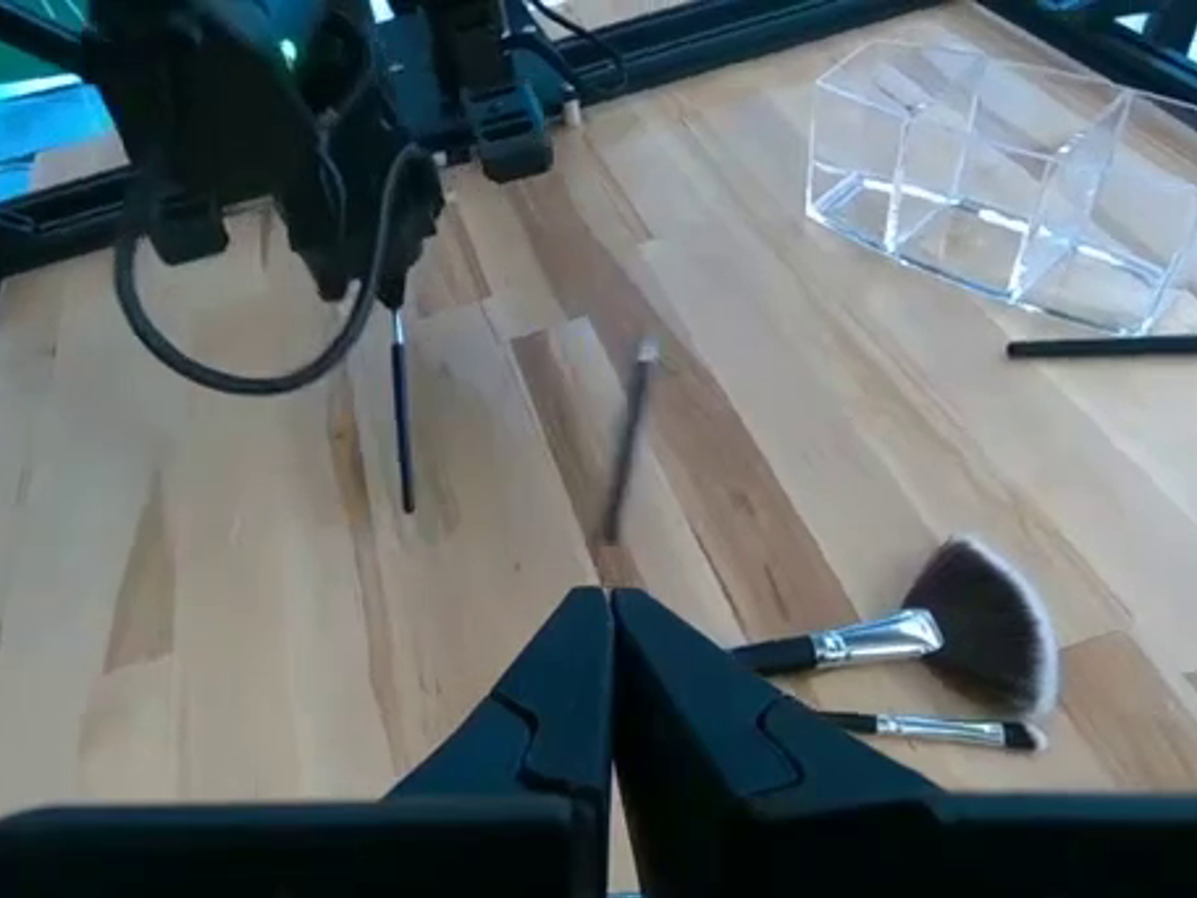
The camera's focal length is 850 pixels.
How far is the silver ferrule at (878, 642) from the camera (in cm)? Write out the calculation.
True size ~ 4.3 cm
Opposite edges: (820, 658), (936, 627)
Size in pixels = sqrt((936 - 820)**2 + (658 - 627)**2) = 120 px
Depth = focal length * true size / size in pixels = 850 * 4.3 / 120 = 30.5 cm
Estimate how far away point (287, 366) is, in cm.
47.1
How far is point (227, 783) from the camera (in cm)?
31.8
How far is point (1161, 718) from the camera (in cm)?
28.0
